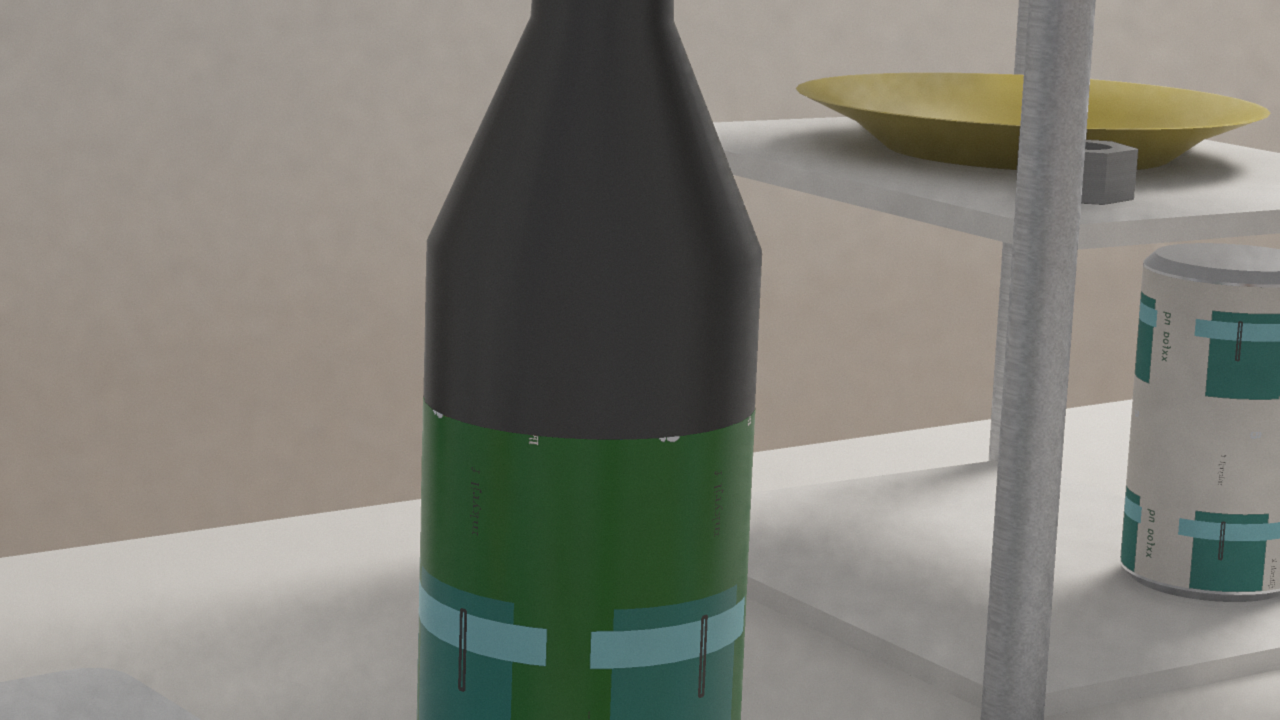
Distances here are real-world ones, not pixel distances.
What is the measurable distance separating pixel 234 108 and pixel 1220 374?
523 mm

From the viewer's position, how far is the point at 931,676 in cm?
88.6

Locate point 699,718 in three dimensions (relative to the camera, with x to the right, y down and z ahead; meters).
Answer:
(0.013, 0.081, 0.598)

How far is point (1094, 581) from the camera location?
3.227ft

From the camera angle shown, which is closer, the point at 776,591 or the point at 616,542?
the point at 616,542

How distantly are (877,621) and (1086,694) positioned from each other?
3.45 inches

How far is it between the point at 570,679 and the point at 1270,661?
0.404 meters

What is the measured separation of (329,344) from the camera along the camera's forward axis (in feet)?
4.308

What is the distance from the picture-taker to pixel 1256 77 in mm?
1658

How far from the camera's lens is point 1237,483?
3.119 feet

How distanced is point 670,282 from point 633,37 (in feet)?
0.179

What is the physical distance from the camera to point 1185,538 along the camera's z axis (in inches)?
37.77

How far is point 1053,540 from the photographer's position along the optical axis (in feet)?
2.736

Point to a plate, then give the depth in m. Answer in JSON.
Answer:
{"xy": [1006, 108], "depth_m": 1.048}

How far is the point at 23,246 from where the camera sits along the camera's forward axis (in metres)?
1.211

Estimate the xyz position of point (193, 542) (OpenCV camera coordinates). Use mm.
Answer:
(-171, 70, 1018)

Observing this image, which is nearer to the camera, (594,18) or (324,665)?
(594,18)

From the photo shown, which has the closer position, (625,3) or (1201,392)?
(625,3)
